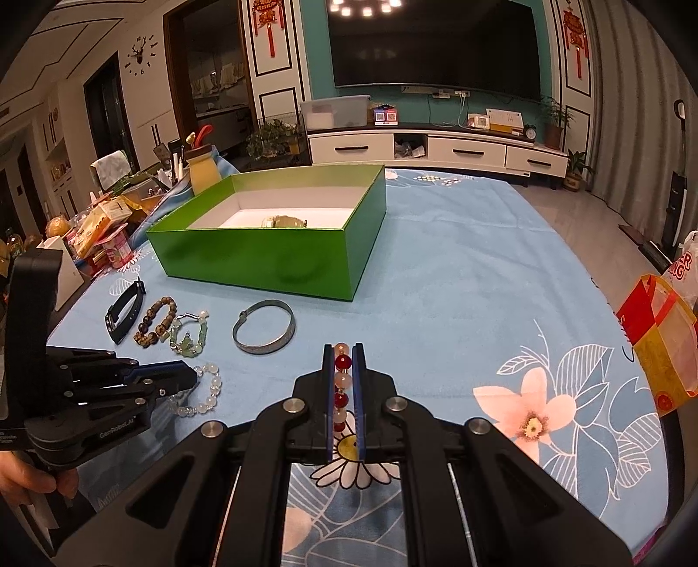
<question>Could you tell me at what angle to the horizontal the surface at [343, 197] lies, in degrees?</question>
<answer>88°.</answer>
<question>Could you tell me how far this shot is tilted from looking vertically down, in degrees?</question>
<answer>50°.</answer>
